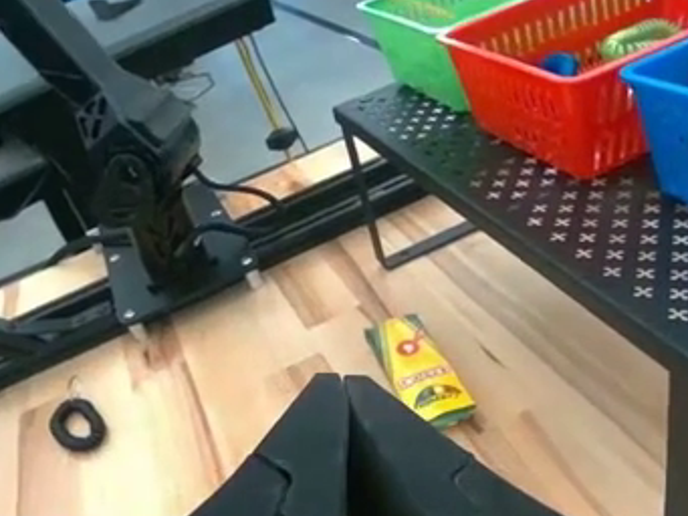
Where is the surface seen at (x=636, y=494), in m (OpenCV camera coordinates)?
(0.143, 0.117, 0.327)

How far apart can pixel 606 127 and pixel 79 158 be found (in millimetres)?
724

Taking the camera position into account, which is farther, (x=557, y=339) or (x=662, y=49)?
(x=557, y=339)

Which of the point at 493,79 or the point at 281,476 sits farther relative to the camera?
the point at 493,79

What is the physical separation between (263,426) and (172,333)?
14.9 centimetres

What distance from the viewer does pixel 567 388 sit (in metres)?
0.390

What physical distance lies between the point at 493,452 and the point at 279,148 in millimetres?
955

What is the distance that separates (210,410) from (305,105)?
2910 mm

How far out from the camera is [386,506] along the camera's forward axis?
0.243 ft

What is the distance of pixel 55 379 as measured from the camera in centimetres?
51.5

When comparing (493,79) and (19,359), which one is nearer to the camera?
(493,79)

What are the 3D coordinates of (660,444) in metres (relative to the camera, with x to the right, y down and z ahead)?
(0.163, 0.097, 0.346)

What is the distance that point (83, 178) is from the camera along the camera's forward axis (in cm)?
85.3

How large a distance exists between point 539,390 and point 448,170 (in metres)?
0.144

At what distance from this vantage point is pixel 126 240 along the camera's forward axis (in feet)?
2.060

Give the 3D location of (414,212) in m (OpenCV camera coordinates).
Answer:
(0.061, -0.040, 0.590)

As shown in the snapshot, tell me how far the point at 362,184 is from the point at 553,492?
0.252m

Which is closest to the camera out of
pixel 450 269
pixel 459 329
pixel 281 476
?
pixel 281 476

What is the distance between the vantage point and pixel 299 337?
1.594ft

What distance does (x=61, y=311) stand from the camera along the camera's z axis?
566 millimetres

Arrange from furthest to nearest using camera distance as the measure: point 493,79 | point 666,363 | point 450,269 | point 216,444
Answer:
point 450,269, point 216,444, point 493,79, point 666,363

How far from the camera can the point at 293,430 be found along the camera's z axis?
0.263ft

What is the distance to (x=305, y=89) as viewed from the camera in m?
3.419
